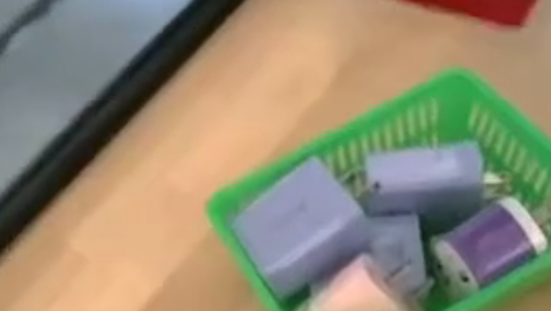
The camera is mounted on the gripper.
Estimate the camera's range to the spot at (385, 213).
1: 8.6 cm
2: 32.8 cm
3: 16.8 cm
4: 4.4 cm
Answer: 2
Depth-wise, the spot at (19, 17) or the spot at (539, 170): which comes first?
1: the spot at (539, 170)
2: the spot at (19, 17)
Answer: 1
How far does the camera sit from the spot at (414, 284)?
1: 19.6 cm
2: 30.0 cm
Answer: 2
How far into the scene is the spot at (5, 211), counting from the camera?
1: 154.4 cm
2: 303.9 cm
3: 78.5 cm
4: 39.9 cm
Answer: 4
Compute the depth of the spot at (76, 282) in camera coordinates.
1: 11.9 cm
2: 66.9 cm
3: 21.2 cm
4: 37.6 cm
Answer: 4
